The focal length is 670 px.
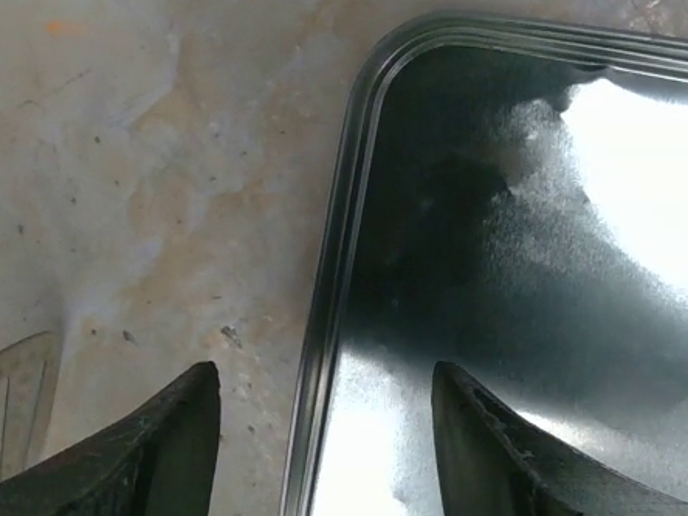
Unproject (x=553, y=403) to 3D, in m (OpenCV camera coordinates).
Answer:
(0.050, 0.035, 0.159)

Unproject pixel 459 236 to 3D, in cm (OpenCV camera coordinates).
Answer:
(2.6, -0.5, 15.3)

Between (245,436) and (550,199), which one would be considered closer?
(550,199)

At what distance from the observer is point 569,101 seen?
5.49 inches

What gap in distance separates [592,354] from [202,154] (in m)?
0.103

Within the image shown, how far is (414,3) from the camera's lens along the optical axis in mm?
142

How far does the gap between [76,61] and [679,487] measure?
177 mm

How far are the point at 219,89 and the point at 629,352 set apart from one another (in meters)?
0.112

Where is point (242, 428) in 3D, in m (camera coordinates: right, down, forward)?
(-0.028, 0.047, 0.181)

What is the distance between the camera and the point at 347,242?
0.523 feet

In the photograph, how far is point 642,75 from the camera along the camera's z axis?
135 mm

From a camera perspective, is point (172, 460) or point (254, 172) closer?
point (172, 460)

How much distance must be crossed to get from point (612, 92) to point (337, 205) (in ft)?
0.209

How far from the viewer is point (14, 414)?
0.186 m

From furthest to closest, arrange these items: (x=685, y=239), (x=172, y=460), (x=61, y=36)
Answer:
1. (x=61, y=36)
2. (x=685, y=239)
3. (x=172, y=460)

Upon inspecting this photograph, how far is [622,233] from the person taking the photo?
0.473 ft

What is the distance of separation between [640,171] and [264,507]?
13.1cm

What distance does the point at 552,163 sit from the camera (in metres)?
0.144

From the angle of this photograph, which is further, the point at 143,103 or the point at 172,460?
the point at 143,103

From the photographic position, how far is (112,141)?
16.7cm

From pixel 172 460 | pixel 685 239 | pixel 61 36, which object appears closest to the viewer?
pixel 172 460

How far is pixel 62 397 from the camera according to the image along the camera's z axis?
0.633 ft

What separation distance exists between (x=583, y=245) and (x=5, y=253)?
0.492ft
